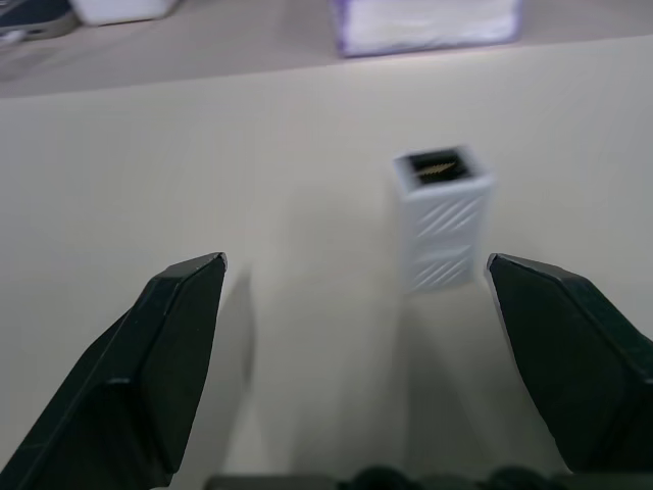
1. how long is the white coupler
Answer in cm. A rough figure will do. Write numbers in words.
four centimetres
